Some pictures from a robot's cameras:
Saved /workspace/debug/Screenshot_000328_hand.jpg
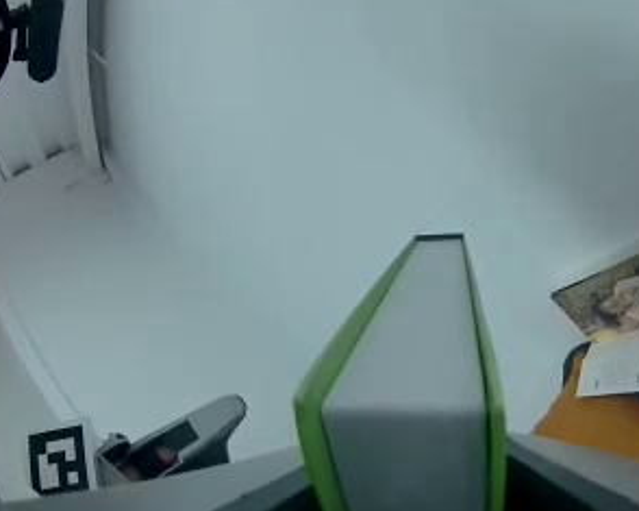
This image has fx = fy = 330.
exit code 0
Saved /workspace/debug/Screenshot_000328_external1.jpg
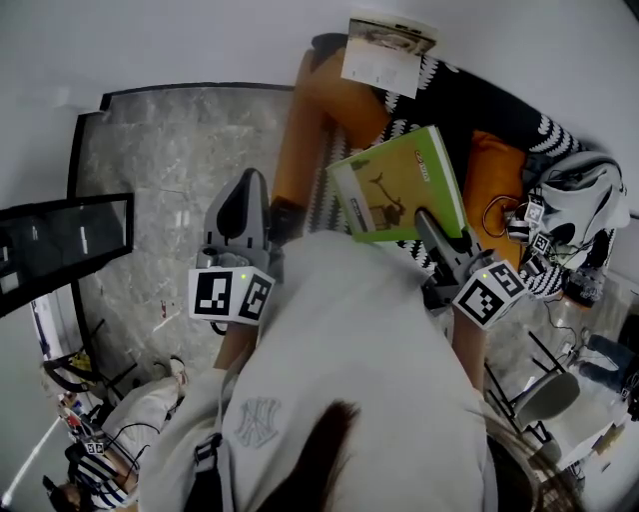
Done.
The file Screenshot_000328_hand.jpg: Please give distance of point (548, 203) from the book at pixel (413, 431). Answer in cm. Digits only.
48.0
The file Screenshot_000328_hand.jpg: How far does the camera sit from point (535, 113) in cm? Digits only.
36.4
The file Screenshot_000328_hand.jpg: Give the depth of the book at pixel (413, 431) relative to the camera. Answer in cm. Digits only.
6.3
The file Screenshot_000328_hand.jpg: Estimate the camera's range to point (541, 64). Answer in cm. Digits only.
32.7
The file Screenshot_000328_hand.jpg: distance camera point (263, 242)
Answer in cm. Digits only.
114.4
